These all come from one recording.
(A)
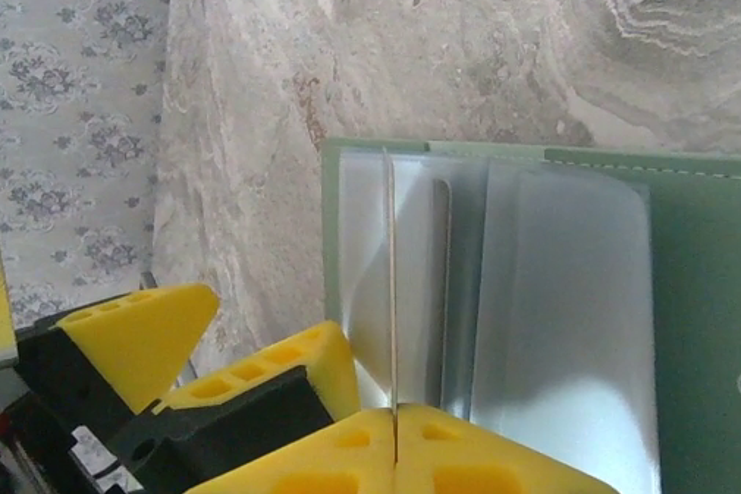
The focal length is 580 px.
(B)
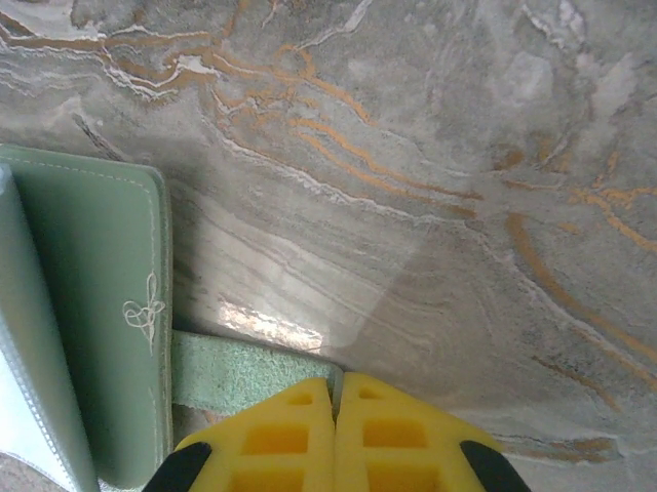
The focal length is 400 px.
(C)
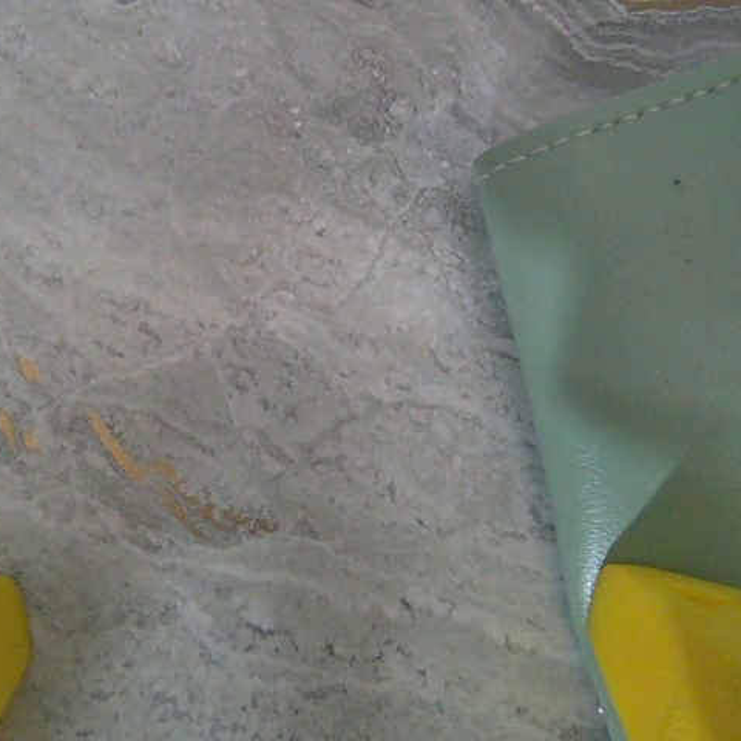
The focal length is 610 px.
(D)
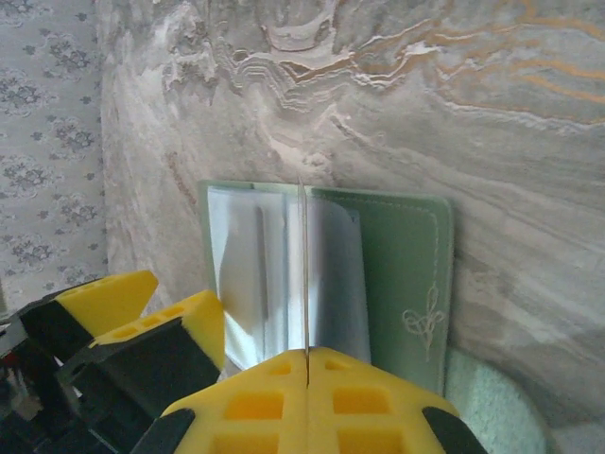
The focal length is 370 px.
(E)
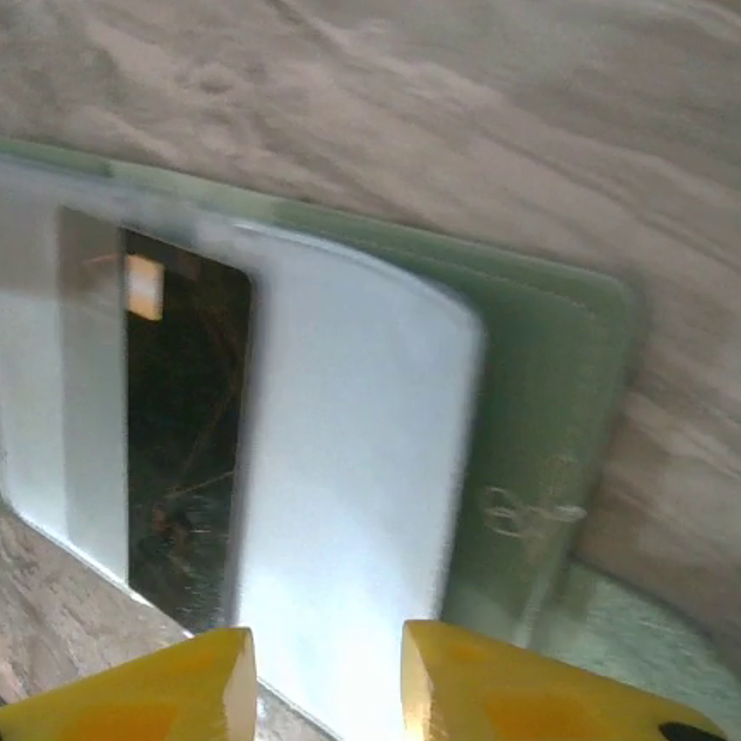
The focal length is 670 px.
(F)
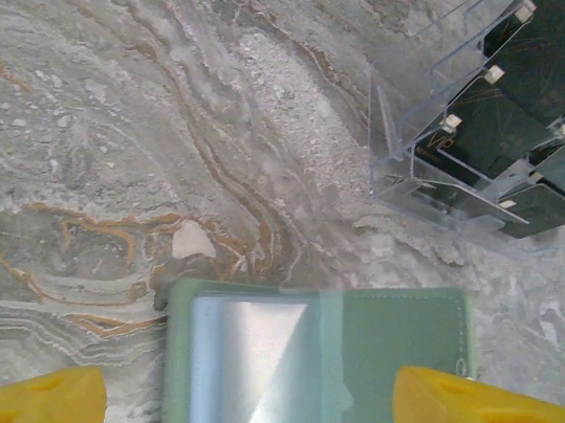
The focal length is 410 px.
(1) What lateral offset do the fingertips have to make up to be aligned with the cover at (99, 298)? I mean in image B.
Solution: Left 0.058 meters.
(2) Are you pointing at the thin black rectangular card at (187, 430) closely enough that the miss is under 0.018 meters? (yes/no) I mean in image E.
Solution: No.
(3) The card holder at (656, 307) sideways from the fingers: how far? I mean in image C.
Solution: Right 0.049 meters.
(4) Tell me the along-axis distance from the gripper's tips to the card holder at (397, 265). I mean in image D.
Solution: About 0.028 meters.
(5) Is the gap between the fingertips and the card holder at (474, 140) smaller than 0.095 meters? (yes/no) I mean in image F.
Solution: No.
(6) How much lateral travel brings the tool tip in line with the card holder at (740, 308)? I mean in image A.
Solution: Right 0.055 meters.
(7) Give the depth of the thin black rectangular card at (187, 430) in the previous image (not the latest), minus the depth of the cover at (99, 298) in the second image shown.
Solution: 0.036 meters.
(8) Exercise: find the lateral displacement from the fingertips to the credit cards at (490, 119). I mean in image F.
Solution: Right 0.147 meters.
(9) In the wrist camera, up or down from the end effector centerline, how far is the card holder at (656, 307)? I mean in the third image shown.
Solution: Up 0.044 meters.
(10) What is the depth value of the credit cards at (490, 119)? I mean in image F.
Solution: About 0.248 meters.
